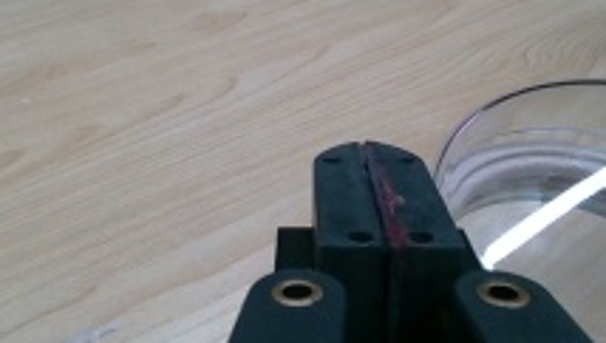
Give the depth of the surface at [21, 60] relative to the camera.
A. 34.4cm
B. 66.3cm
A
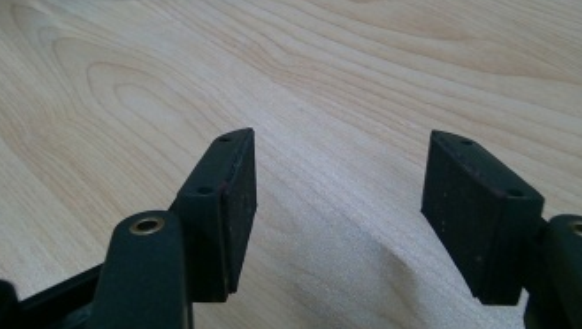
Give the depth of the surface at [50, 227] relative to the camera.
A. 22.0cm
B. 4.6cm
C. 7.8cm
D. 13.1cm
D
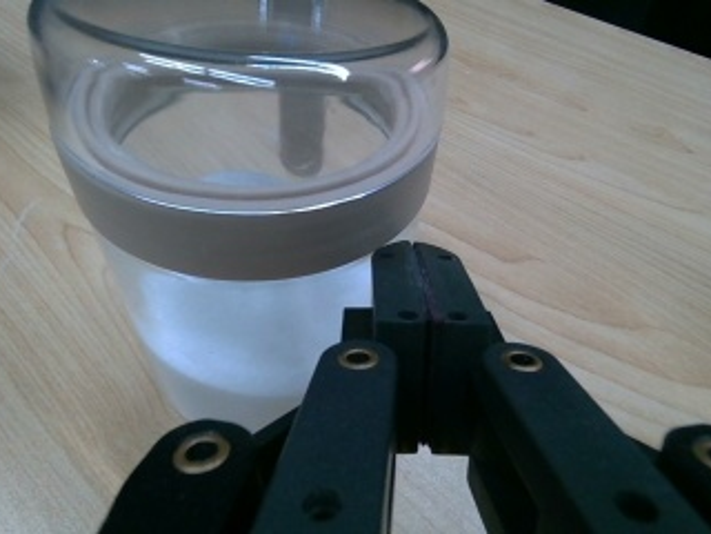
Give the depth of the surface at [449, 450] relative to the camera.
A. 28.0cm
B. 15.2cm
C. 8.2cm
C
